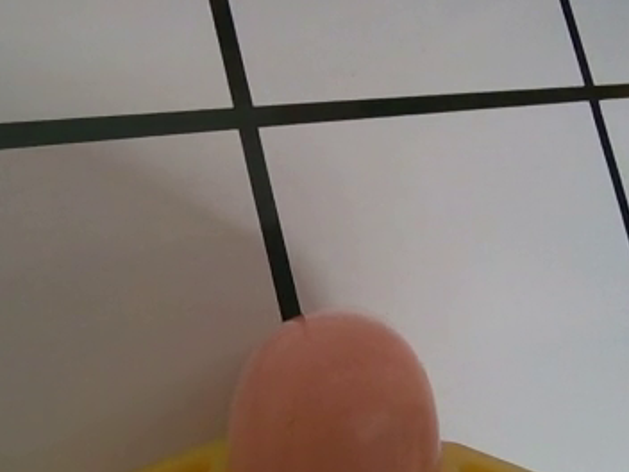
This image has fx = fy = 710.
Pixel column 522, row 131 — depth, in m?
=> 0.163
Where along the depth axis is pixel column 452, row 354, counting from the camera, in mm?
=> 140
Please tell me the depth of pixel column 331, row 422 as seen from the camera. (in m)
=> 0.072
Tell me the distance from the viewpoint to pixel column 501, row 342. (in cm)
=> 14.7
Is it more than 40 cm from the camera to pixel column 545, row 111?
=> no
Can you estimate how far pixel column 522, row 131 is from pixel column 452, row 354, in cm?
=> 5.7
